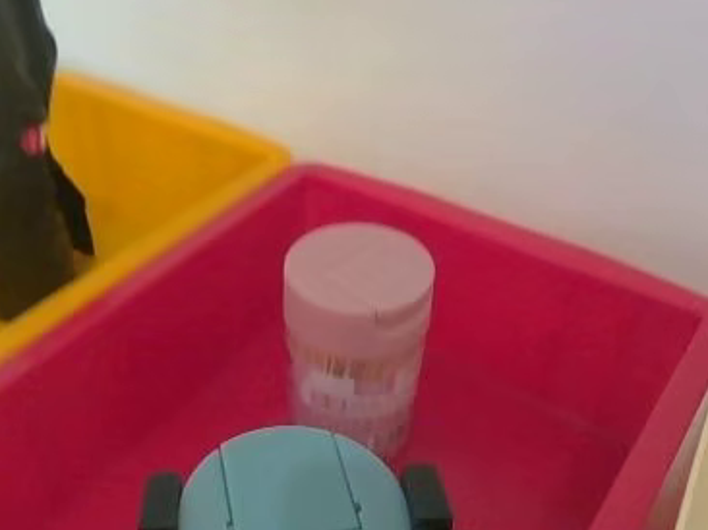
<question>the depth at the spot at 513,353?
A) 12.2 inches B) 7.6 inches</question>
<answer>A</answer>
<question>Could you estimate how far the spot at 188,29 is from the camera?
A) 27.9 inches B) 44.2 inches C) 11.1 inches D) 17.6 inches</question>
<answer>D</answer>
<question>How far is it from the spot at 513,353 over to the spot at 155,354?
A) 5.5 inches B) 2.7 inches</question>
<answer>A</answer>
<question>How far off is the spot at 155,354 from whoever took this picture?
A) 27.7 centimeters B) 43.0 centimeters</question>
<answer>A</answer>
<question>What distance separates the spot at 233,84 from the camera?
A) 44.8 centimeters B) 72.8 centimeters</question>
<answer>A</answer>
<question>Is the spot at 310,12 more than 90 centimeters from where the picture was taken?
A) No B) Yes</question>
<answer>A</answer>
